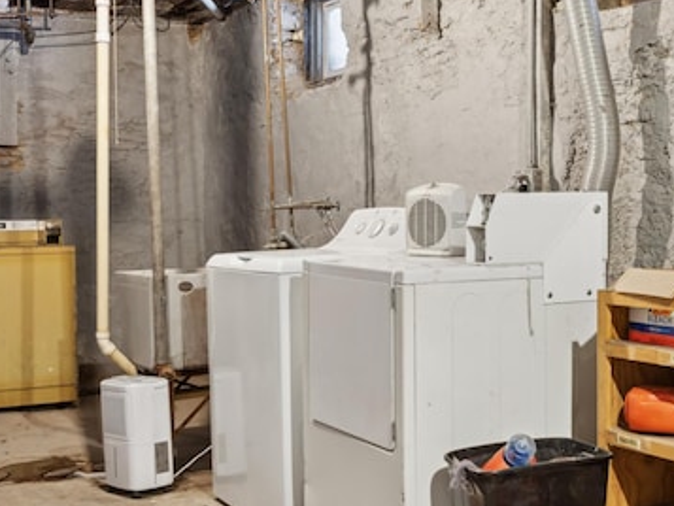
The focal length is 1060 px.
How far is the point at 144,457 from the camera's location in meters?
4.09

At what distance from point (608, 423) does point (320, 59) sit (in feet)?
11.2

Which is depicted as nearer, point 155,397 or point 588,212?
point 588,212

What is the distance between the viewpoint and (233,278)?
3757mm

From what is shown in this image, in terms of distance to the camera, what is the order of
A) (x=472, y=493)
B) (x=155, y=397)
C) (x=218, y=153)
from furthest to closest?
(x=218, y=153) → (x=155, y=397) → (x=472, y=493)

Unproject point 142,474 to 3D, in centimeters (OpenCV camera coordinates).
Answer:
(-73, 84, 410)

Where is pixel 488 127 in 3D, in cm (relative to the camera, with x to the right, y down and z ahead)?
(56, -46, 389)

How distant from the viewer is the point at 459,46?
160 inches

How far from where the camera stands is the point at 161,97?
700 centimetres

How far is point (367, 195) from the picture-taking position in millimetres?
4783

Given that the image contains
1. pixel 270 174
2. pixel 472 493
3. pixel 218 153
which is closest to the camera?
pixel 472 493

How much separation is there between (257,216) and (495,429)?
3.32 metres

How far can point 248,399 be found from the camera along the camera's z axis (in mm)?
3692

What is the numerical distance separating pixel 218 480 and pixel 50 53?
3805mm

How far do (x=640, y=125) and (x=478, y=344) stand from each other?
2.95 ft

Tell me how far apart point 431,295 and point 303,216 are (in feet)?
8.55

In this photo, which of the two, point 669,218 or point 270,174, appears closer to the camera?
point 669,218

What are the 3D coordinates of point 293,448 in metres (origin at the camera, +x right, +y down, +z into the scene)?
(-0.14, 0.63, 3.47)

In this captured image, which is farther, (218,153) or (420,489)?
(218,153)

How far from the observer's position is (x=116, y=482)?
417 cm

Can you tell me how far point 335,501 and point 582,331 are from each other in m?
0.89

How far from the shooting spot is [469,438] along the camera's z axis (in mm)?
2908

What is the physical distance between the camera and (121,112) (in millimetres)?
7023
